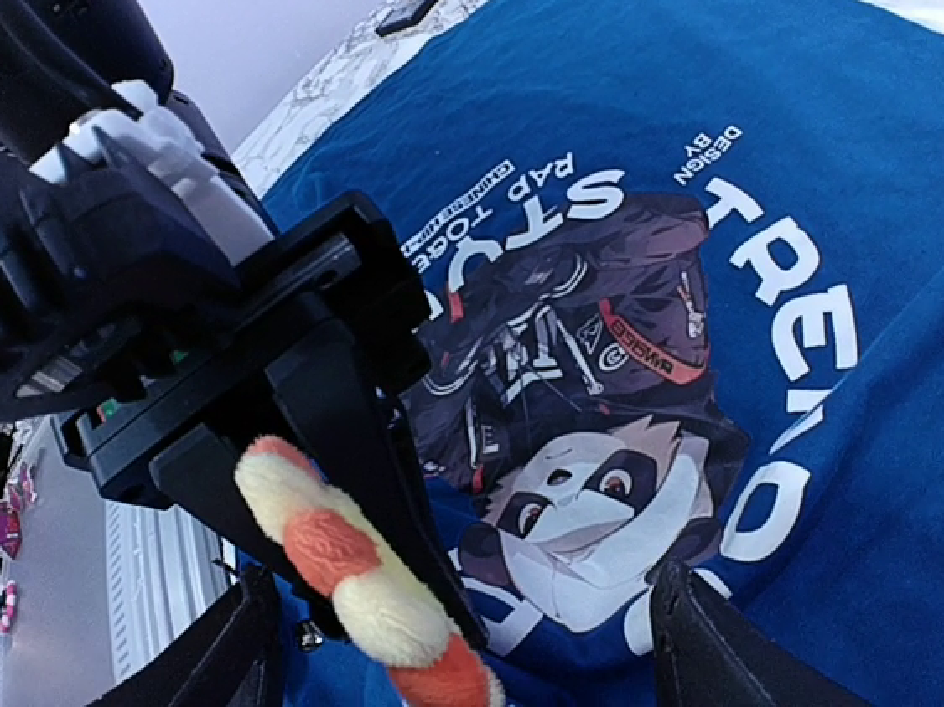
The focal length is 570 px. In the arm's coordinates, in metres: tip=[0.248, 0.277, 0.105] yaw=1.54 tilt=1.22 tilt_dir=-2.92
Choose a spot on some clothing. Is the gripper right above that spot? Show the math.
Clothing: at (681, 186)
Going straight down, the gripper lands at: (464, 596)
Gap right in the picture ≈ 0.058 m
Gap up in the picture ≈ 0.153 m
Picture right, in the arm's axes = (cos(yaw), sin(yaw)) = (cos(1.54), sin(1.54)) = (0.031, 1.000)
Picture up, in the arm's axes = (-sin(yaw), cos(yaw)) = (-1.000, 0.031)
Move = gap right × picture right + gap up × picture up = 0.058 × (0.031, 1.000) + 0.153 × (-1.000, 0.031) = (-0.151, 0.063) m
New position = tip + move = (0.248, 0.277) + (-0.151, 0.063) = (0.097, 0.340) m
Distance to move = √((-0.151)² + 0.063²) = 0.164 m
Lined up (within 0.02 m)? 0.164 ≥ 0.02, so no
